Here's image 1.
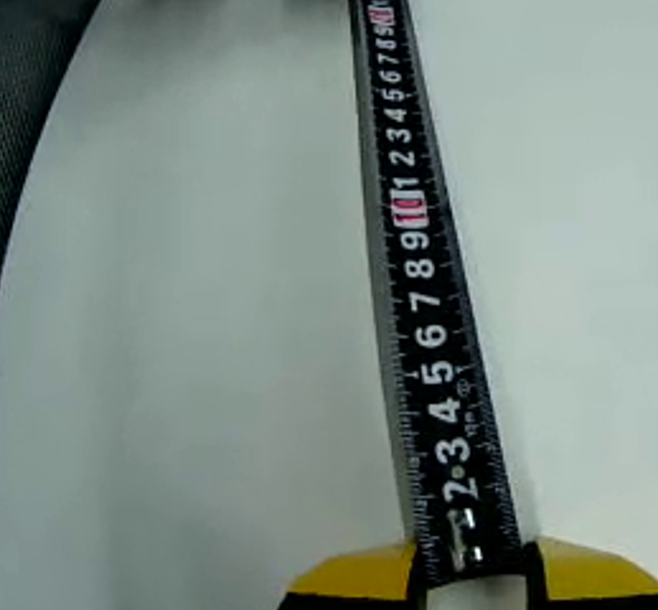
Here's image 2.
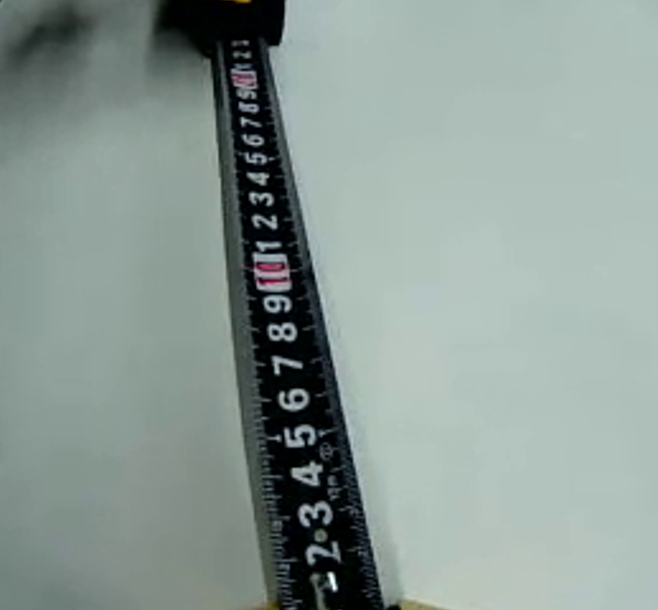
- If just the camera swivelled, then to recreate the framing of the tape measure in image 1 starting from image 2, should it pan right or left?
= left
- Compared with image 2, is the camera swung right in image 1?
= no
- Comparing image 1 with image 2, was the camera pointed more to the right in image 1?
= no
